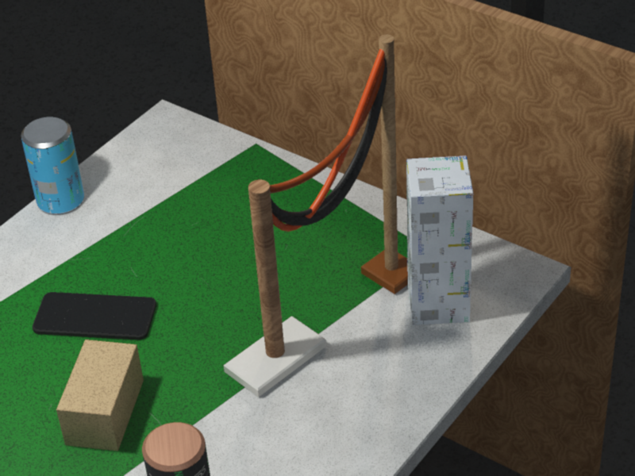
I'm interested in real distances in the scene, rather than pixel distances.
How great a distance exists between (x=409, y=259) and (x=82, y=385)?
418 millimetres

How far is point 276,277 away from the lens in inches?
66.00

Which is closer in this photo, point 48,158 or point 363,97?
point 363,97

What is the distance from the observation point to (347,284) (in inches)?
73.52

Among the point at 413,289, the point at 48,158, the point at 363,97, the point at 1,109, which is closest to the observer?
the point at 363,97

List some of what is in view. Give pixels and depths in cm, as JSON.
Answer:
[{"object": "phone", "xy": [94, 316], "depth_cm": 183.5}]

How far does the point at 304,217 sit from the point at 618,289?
58.0 cm

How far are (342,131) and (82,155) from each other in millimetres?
1070

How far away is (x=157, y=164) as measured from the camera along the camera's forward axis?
207.1cm

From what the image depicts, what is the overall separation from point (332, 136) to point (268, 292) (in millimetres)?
574

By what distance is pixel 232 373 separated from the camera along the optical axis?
1.75 metres

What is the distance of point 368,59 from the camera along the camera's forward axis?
206.7 cm

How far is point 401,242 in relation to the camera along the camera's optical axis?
192.2 cm

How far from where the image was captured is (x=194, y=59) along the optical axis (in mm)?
3366

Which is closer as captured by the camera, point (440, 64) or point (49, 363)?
point (49, 363)

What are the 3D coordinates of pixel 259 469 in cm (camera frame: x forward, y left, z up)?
(164.9, 6.5, -26.0)

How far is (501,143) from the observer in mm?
2006

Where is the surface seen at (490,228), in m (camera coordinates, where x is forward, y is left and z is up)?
(2.119, -0.249, 0.013)
